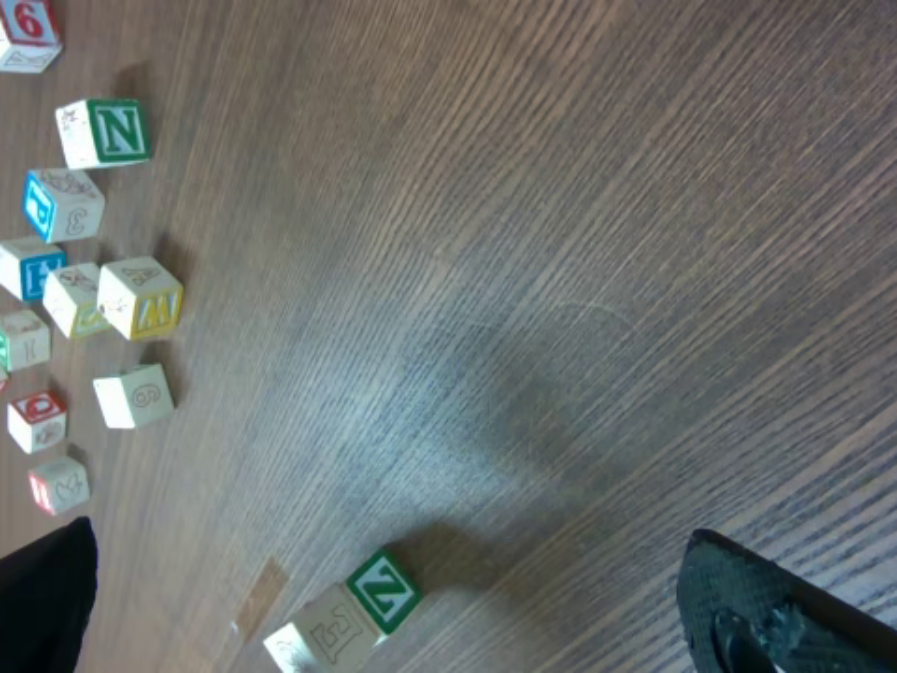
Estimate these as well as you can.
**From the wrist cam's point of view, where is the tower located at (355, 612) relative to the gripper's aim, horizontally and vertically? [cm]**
left by 1.5 cm / down by 14.4 cm

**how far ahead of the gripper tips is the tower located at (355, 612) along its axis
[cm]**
roughly 11.4 cm

